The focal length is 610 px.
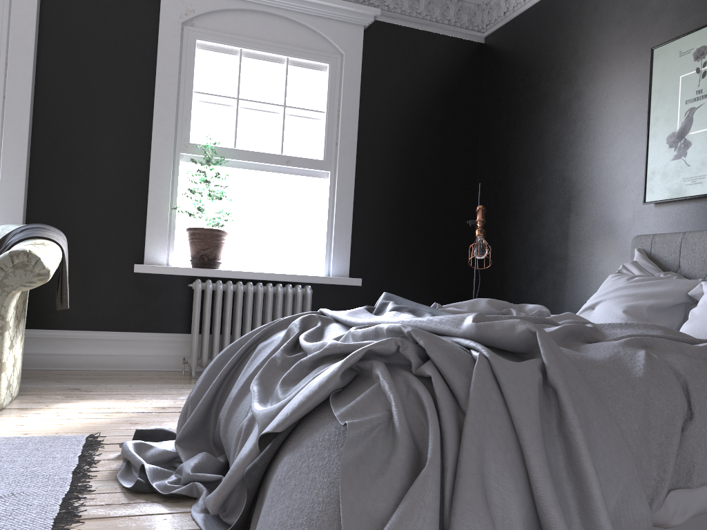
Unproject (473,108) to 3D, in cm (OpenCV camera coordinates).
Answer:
(125, -176, 639)

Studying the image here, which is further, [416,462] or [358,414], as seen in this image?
[358,414]

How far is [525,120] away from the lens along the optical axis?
565cm

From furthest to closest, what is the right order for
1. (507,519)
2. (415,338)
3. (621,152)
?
(621,152) > (415,338) > (507,519)

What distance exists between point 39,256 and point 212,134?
228cm

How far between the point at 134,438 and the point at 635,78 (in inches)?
160

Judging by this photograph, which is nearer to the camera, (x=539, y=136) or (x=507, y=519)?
(x=507, y=519)

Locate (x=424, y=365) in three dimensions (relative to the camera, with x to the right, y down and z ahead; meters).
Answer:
(0.20, 0.25, 1.71)

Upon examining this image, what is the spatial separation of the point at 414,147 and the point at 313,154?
109 centimetres

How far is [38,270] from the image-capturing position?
11.5 ft

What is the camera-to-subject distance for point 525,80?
5692 mm

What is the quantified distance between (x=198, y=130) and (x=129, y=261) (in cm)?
129

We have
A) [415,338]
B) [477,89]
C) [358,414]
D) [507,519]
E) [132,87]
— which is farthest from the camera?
[477,89]

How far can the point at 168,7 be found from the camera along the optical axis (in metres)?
5.23

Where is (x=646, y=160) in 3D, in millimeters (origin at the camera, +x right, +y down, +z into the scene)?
(2003, -799, 4184)

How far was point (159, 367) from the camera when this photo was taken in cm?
532

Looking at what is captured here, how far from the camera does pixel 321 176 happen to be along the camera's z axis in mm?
5781

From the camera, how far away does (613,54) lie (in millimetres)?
4624

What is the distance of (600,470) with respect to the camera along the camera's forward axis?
65.6 inches

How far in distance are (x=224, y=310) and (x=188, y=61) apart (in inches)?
85.9

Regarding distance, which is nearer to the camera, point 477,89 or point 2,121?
point 2,121

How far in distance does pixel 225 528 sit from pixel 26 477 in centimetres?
94

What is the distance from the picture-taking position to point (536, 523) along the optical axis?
150 cm
